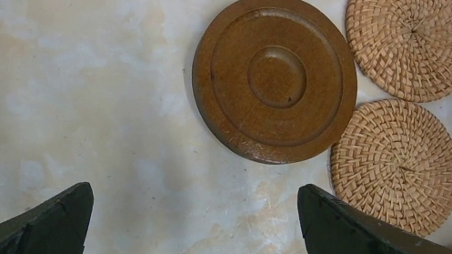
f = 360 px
The side offset from the fingertips to the dark wooden coaster located at (x=274, y=72) works out to two inches right.
The arm's lateral step to align the jaws with the tan woven round coaster located at (x=409, y=25) is six inches right.
